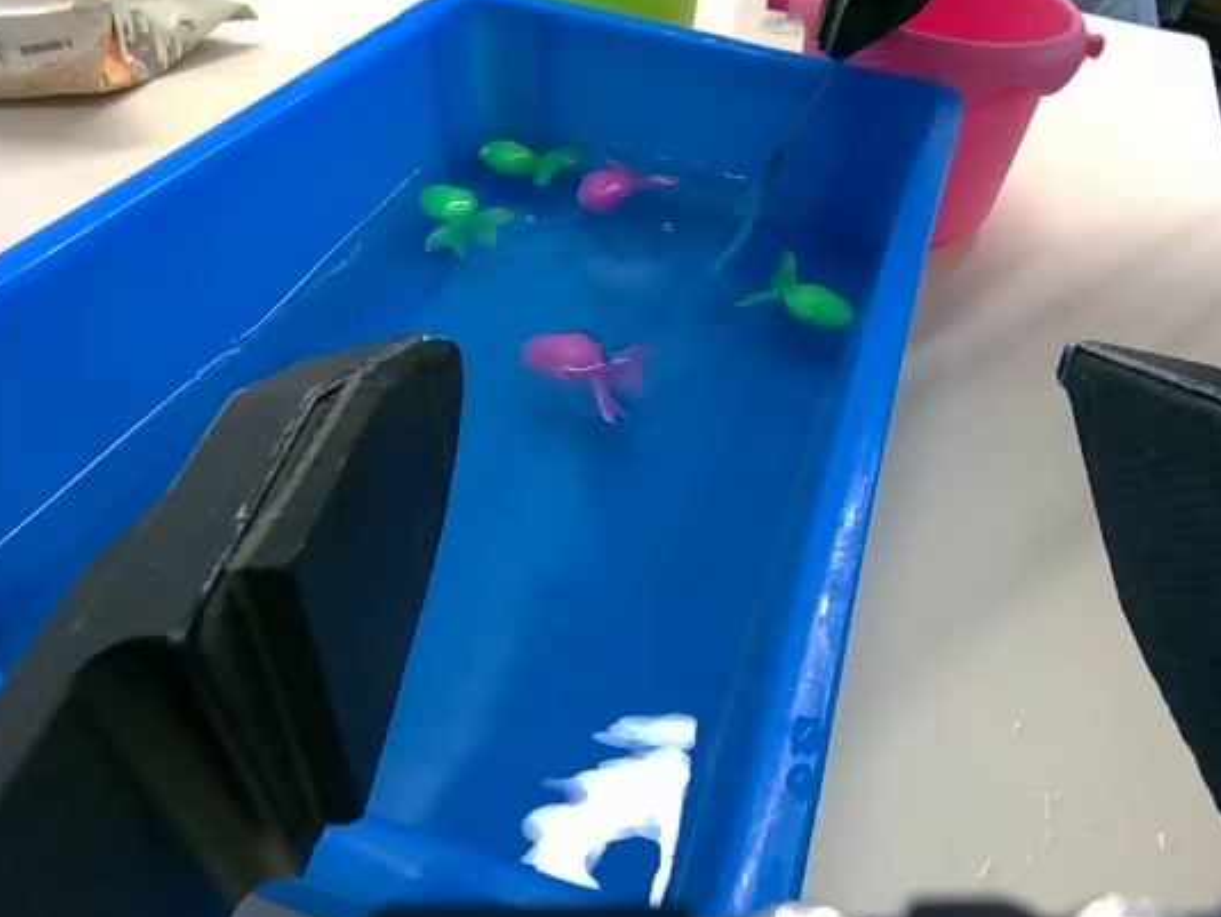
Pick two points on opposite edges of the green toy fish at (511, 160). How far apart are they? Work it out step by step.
Physical size ≈ 3.2 cm
Edges: (480, 156), (563, 169)
Apparent size = √((563 − 480)² + (169 − 156)²) = 84 px
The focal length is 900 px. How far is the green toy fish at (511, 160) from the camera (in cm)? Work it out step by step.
Depth = focal length × physical size / apparent size = 900 × 3.2 / 84 = 34.3 cm
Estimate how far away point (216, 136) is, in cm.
22.2
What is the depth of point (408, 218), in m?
0.307
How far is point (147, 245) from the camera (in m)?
0.206
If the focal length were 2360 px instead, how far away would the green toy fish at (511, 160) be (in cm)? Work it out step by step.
Depth = focal length × physical size / apparent size = 2360 × 3.2 / 84 = 89.9 cm
